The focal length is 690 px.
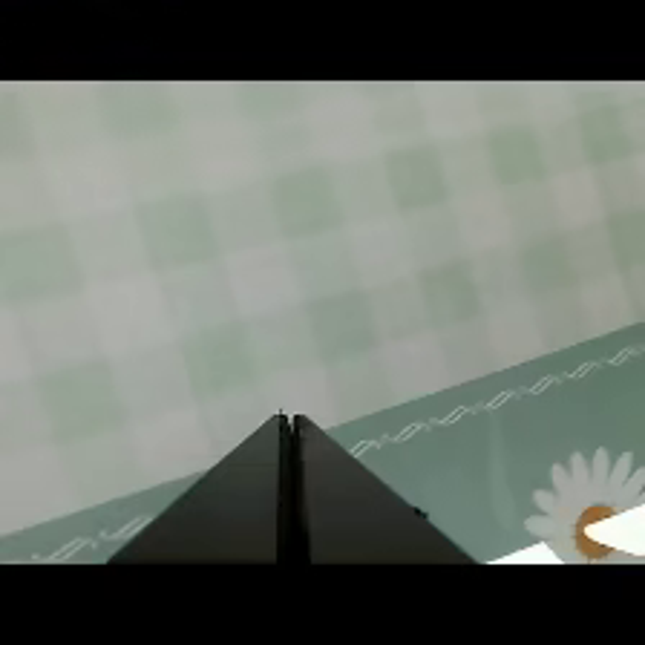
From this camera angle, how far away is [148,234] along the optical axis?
0.378m

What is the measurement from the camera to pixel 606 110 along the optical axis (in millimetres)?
485

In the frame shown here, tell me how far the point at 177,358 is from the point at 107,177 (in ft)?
0.342

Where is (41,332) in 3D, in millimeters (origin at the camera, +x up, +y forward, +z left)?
(1, 359, 135)

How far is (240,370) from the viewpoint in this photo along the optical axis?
394mm

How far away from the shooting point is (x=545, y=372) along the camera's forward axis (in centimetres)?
46.2

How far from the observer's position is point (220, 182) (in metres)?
0.390

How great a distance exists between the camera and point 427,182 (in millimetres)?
436

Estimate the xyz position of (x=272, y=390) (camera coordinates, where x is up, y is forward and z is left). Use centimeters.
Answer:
(-3.3, 39.9, 1.6)

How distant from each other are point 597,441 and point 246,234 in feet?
0.918

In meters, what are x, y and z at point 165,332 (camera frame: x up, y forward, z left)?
(0.001, 0.381, 0.074)

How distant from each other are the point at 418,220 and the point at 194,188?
14.2 centimetres

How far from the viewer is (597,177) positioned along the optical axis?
48.2 cm

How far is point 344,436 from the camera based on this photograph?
1.358 feet

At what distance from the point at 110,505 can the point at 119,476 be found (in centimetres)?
1.6

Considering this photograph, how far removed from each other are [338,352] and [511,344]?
12.2 cm

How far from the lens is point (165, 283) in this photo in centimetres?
38.1

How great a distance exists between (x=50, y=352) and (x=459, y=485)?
259mm
